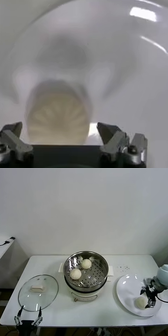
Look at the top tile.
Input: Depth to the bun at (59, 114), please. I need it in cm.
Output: 26.0 centimeters
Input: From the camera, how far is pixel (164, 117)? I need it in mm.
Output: 289 millimeters
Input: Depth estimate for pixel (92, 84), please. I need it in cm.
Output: 27.2 centimeters
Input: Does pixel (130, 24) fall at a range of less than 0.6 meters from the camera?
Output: yes
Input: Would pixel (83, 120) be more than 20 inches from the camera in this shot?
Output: no
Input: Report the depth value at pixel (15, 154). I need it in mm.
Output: 145 millimeters
